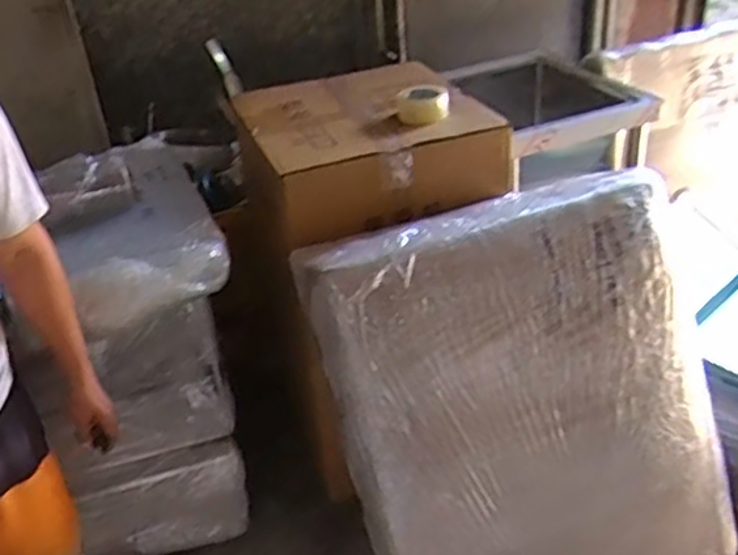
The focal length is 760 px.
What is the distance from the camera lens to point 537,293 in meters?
1.46

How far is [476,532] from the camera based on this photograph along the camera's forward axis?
1452 millimetres

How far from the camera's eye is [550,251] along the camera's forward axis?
146.9 cm

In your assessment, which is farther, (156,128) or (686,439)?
(156,128)

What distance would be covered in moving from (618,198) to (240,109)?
37.58 inches

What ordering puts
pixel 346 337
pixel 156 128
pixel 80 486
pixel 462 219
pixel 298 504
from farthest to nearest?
pixel 156 128, pixel 298 504, pixel 80 486, pixel 462 219, pixel 346 337

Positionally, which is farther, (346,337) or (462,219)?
(462,219)

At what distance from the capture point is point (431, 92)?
5.673 feet

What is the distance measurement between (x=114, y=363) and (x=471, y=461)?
77.5 centimetres

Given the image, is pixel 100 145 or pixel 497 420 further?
pixel 100 145

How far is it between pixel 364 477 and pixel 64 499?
0.53 m

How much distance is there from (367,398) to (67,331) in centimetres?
51.7

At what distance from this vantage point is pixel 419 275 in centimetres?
135.9

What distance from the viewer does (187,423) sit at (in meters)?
1.79

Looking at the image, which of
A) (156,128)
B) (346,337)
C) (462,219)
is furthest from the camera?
(156,128)

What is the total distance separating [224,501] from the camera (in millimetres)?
1864

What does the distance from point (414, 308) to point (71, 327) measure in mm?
578

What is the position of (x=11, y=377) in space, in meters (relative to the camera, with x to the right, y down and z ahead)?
(-0.568, 0.159, 1.208)

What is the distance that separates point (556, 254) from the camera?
147.2cm

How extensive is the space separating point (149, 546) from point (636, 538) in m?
1.09

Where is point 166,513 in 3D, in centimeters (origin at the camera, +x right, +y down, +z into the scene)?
(-47.8, 55.9, 180.3)

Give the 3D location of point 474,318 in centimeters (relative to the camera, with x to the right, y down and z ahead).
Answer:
(19.1, 7.5, 138.5)

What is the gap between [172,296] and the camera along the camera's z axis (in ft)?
4.72
